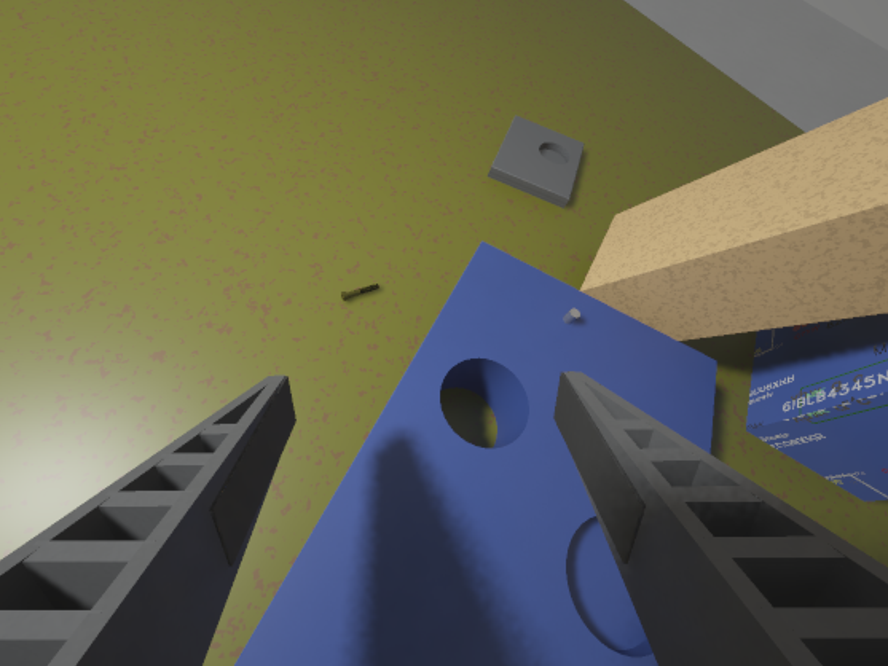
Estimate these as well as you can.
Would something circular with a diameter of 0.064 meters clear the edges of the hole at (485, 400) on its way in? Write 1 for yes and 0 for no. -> 0
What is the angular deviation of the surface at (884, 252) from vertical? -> About 0°
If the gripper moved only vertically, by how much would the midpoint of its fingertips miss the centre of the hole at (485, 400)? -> About 0.035 meters
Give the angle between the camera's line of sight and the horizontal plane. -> About 59°
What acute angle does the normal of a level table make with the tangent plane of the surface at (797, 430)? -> About 0°
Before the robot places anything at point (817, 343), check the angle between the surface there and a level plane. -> About 90°
